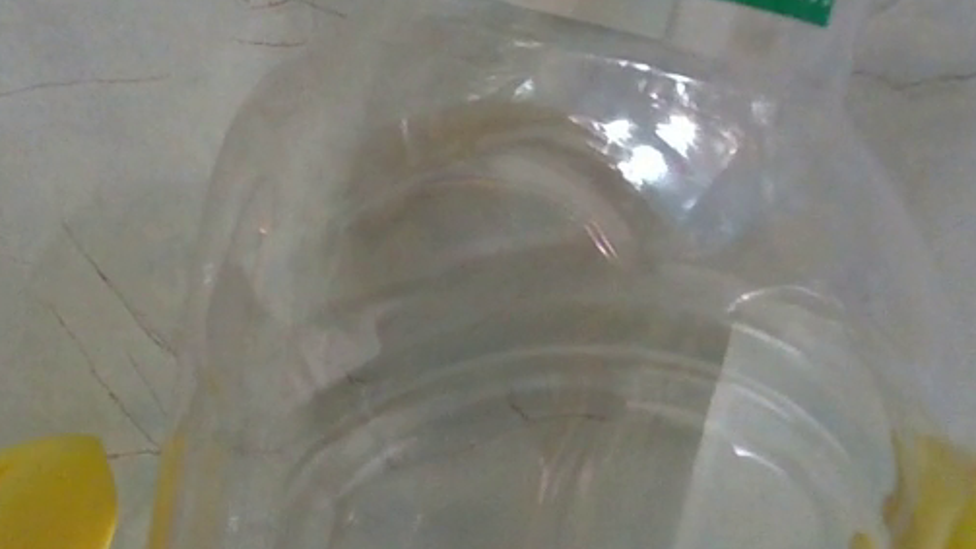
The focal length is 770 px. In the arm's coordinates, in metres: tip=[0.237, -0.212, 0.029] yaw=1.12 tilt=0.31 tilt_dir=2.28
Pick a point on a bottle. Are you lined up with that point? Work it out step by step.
Bottle: pixel (575, 357)
Going straight down, the gripper lands at: (463, 428)
Error right in the image ≈ 0.015 m
Error up in the image ≈ 0.010 m
Image right, in the arm's axes = (cos(yaw), sin(yaw)) = (cos(1.12), sin(1.12)) = (0.436, 0.900)
Image up, in the arm's axes = (-sin(yaw), cos(yaw)) = (-0.900, 0.436)
Move = error right × image right + error up × image up = 0.015 × (0.436, 0.900) + 0.010 × (-0.900, 0.436) = (-0.002, 0.018) m
Goal = tip + move = (0.237, -0.212) + (-0.002, 0.018) = (0.235, -0.194) m
Length of the move = √((-0.002)² + 0.018²) = 0.018 m
Lined up (within 0.02 m)? 0.018 < 0.02, so yes
